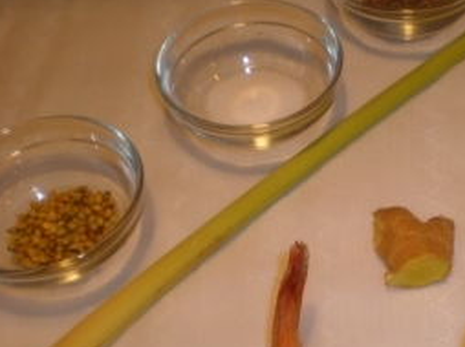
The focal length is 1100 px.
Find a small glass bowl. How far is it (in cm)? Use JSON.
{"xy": [249, 72], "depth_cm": 45.1}
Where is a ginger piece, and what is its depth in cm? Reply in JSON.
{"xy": [412, 247], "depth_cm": 37.9}
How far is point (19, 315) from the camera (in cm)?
39.0
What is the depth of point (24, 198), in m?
0.42
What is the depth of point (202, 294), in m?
0.39
